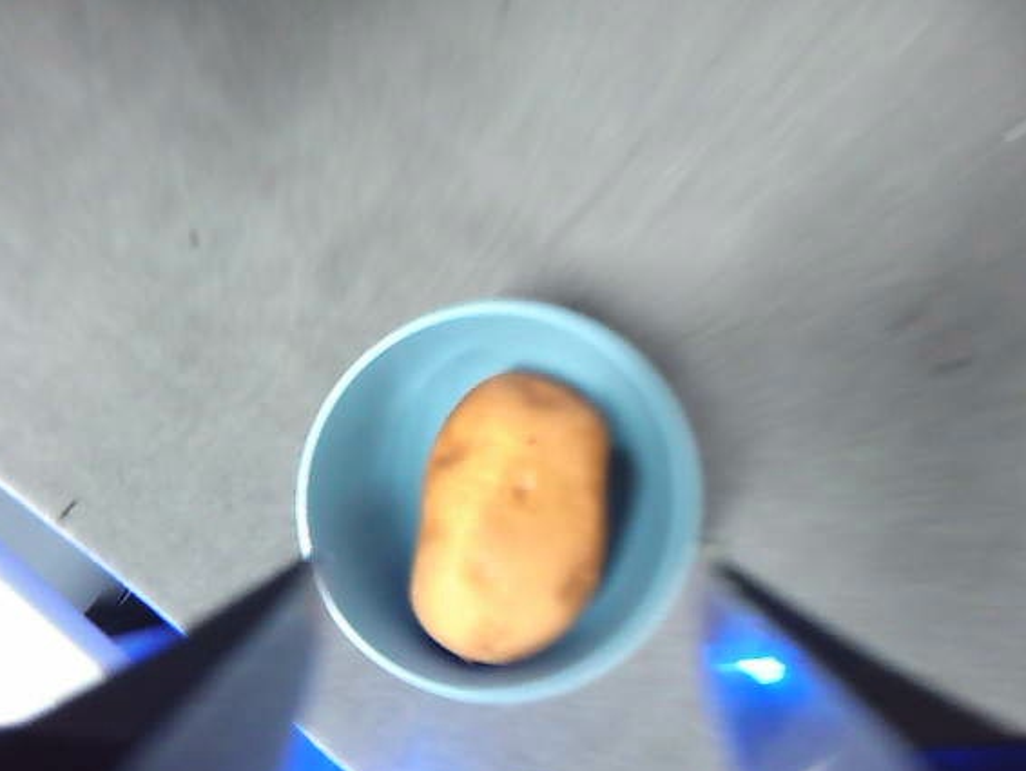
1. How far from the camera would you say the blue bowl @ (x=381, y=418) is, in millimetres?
270 mm.
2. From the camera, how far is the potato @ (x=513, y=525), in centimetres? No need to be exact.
25 cm.
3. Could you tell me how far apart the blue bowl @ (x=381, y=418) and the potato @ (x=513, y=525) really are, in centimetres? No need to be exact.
6 cm.
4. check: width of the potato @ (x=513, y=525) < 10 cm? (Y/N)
Y.
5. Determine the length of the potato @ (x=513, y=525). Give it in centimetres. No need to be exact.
9 cm.
